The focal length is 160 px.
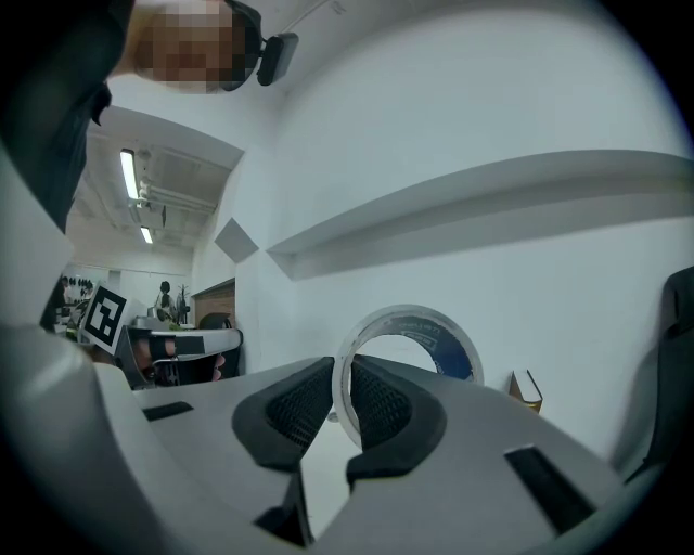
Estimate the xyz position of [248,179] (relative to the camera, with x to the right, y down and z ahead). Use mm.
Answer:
(-537, -518, 744)

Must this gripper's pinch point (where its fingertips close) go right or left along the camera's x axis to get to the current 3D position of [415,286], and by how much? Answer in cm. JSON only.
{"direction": "right", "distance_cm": 22.8}

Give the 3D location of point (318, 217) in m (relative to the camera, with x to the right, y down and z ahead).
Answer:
(-0.104, -0.205, 0.568)

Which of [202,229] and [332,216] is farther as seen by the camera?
[202,229]

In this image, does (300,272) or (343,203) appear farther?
(300,272)

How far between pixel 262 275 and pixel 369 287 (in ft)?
1.72

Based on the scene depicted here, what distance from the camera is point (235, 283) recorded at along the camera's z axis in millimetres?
942

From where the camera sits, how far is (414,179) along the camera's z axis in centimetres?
37.0

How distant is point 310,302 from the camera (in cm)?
76.9

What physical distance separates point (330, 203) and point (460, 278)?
1.580 ft

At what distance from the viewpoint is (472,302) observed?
39.9cm

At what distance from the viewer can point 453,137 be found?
12.16 inches

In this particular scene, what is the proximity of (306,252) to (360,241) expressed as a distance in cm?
32.0

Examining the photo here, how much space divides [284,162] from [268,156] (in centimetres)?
20.5

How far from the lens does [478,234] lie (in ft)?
1.33

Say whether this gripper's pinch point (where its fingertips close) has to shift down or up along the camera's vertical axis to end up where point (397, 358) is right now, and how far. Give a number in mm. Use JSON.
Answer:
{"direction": "down", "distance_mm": 230}

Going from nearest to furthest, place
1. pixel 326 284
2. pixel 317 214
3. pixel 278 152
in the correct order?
pixel 317 214 → pixel 326 284 → pixel 278 152

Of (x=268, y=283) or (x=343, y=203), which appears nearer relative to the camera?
(x=343, y=203)

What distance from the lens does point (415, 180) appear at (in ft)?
1.21

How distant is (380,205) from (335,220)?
0.532 ft

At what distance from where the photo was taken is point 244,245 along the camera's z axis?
79.4cm

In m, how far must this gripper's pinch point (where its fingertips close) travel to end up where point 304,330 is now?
0.74

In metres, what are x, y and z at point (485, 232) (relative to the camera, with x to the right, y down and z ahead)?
(0.408, -0.123, 0.393)

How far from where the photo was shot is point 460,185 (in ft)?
1.19

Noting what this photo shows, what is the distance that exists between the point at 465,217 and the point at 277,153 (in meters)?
1.11

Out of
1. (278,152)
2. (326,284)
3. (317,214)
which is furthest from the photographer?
(278,152)

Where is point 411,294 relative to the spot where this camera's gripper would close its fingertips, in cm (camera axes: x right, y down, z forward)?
(21.5, 1.2, 40.1)
